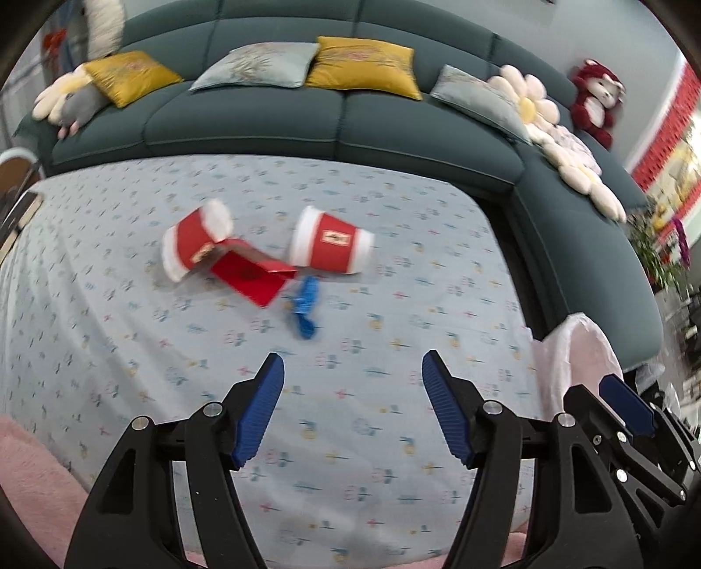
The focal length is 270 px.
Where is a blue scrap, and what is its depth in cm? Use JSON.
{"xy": [305, 309], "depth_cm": 27.4}
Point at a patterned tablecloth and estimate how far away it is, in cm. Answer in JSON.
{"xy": [132, 333], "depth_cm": 22.6}
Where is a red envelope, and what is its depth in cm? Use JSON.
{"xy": [250, 274], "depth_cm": 29.8}
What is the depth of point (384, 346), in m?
0.279
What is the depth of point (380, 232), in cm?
37.0
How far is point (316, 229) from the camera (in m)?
0.297
